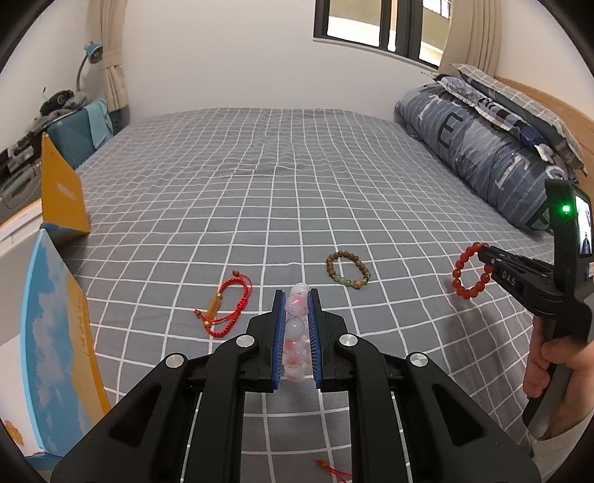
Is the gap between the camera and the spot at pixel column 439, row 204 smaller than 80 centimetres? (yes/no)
yes
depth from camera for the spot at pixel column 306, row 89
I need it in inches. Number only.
35.2
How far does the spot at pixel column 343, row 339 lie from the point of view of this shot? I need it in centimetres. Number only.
7.4
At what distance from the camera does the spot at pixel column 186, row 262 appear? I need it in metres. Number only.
0.280
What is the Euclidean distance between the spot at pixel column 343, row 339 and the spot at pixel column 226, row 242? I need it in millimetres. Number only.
273
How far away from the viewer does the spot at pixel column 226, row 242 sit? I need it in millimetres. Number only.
318
